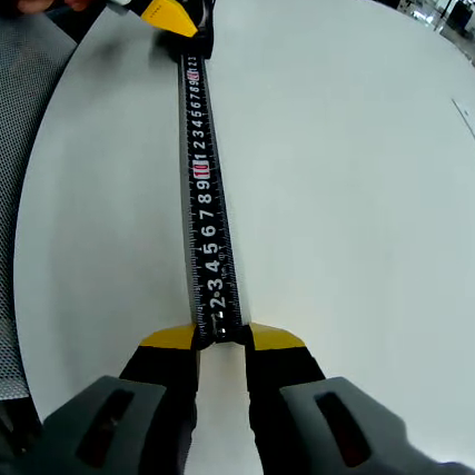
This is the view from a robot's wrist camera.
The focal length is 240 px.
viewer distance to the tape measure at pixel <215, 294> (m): 0.11
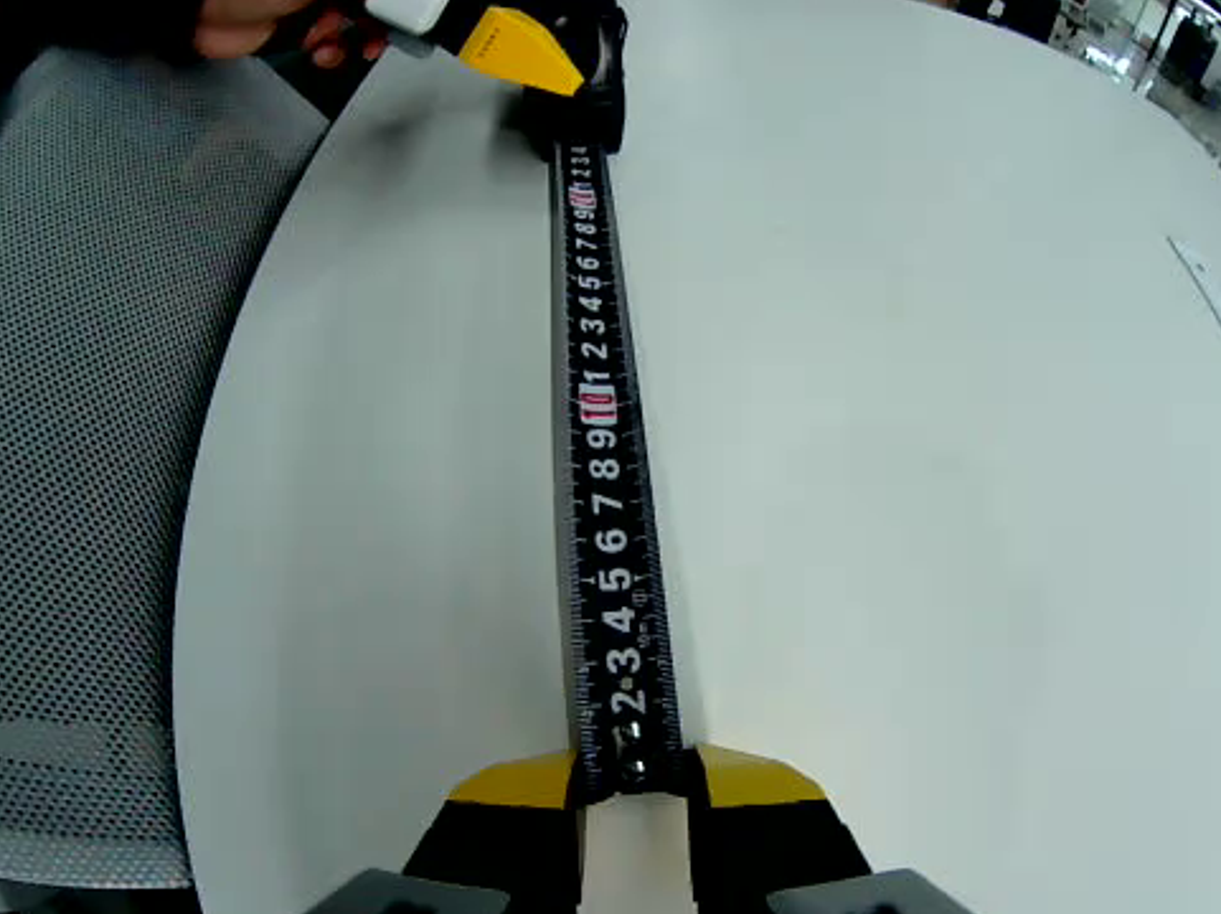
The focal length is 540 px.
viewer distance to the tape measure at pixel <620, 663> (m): 0.12
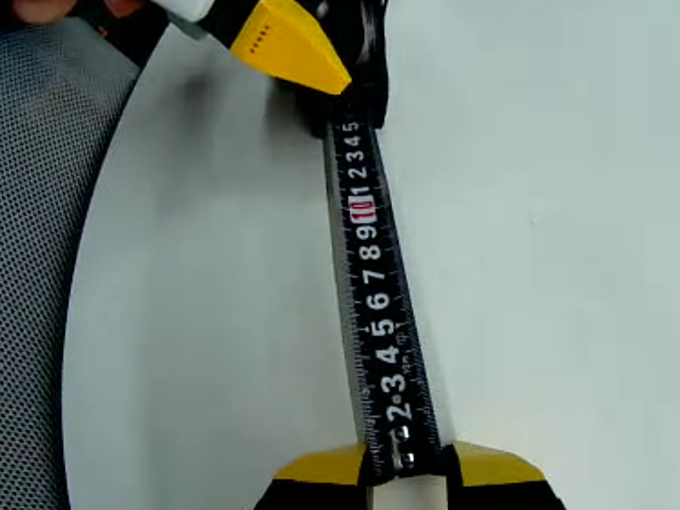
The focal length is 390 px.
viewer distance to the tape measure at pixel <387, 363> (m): 0.12
